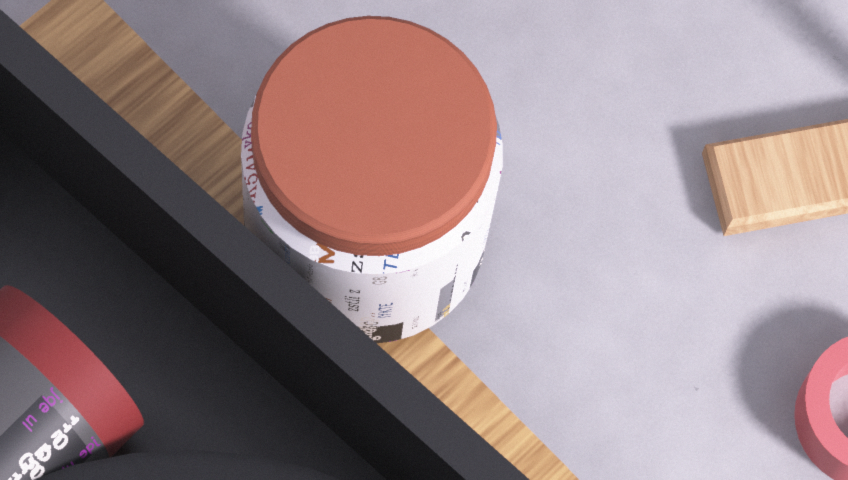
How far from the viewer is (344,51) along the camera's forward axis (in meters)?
0.774

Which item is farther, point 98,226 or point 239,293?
point 98,226

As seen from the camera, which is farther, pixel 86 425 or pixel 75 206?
pixel 75 206

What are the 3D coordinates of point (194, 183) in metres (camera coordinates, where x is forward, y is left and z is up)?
(0.778, 0.069, 0.017)

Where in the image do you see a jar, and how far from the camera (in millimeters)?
[374,170], 761 millimeters

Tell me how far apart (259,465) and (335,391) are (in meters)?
0.032

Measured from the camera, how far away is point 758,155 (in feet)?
2.819

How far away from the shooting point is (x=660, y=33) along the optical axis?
0.886 metres

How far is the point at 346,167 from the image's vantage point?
29.96 inches

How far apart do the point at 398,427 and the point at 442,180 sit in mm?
74

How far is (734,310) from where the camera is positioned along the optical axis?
85.3cm

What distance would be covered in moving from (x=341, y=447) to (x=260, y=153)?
114 millimetres

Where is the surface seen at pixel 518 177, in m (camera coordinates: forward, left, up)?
(0.865, -0.031, 0.021)

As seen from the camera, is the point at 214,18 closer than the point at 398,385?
No

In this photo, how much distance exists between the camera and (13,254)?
84.3 cm

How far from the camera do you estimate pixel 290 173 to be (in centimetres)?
76.0

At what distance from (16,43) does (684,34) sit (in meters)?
0.233

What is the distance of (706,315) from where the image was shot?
0.852 m
